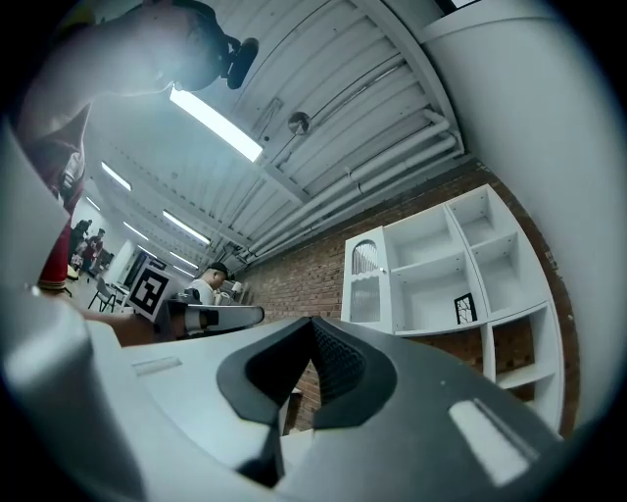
Question: The surface at (275, 156) is how far from the camera? Use a full sentence.
Answer: The depth of the surface at (275, 156) is 1.58 m.

Question: Along the viewing direction, how far away is the surface at (242, 222)? Use a full sentence.
Answer: Relative to the camera, the surface at (242, 222) sits at a depth of 2.71 m.

Question: The surface at (223, 149) is how far from the surface at (275, 156)? Use a full sentence.
Answer: The distance from the surface at (275, 156) to the surface at (223, 149) is 0.72 m.

Question: camera to the surface at (268, 294) distance pls
Use a full sentence.
Answer: The camera sees the surface at (268, 294) at a depth of 2.20 m.

